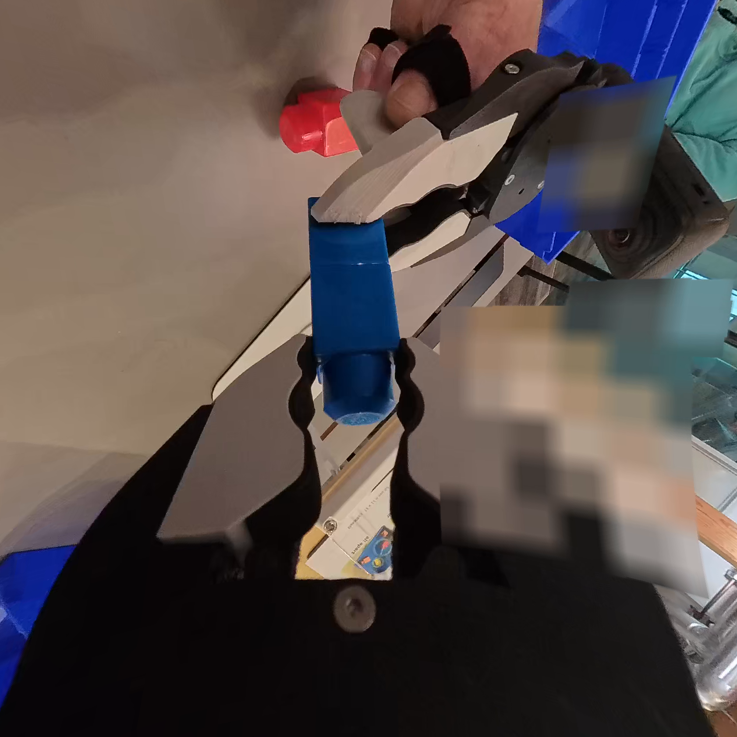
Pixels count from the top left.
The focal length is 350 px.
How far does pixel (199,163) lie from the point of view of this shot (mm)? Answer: Looks like 222 mm.
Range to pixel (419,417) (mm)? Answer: Roughly 92 mm from the viewpoint.
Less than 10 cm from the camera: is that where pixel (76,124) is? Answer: no
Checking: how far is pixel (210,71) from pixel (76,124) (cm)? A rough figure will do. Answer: That's roughly 8 cm.
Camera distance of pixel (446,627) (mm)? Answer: The depth is 50 mm.
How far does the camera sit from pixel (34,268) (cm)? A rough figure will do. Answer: Its depth is about 20 cm.
